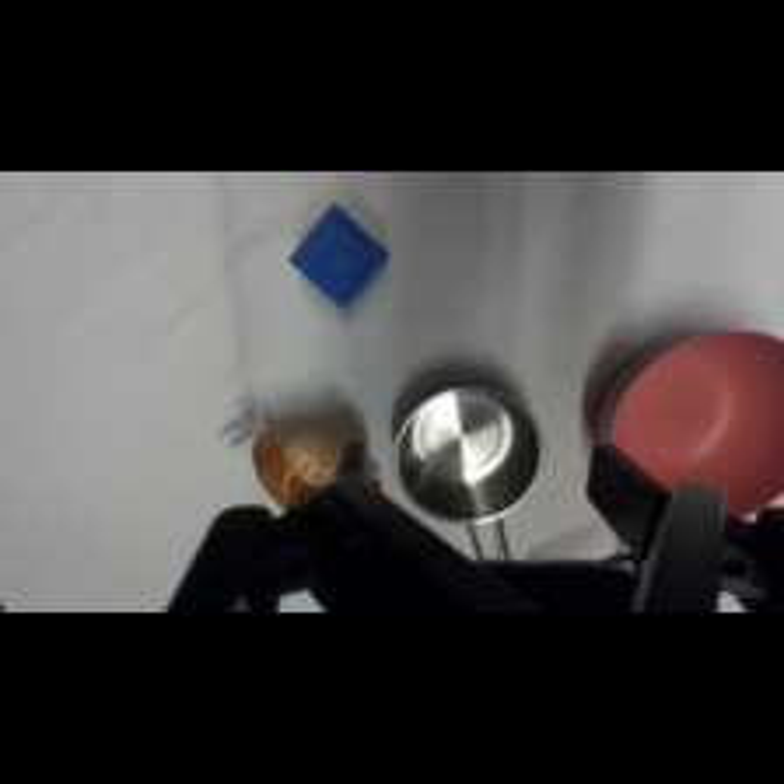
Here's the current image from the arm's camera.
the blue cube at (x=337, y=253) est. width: 2 in
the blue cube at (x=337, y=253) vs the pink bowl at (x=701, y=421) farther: the pink bowl
